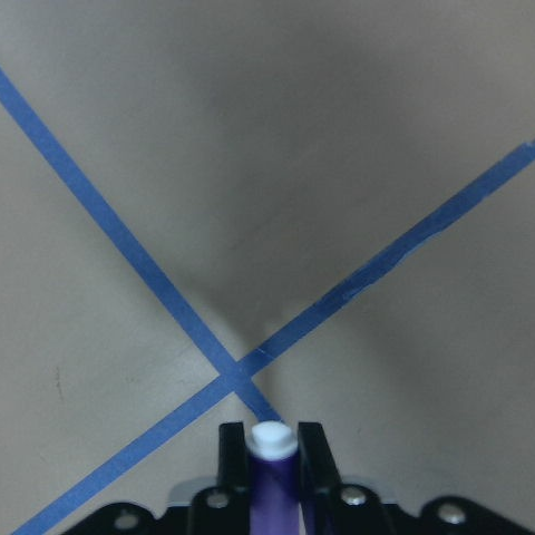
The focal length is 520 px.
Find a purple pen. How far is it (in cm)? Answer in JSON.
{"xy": [273, 440], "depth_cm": 14.3}
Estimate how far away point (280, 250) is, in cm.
24.7
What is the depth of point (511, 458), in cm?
25.0
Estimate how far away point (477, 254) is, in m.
0.24
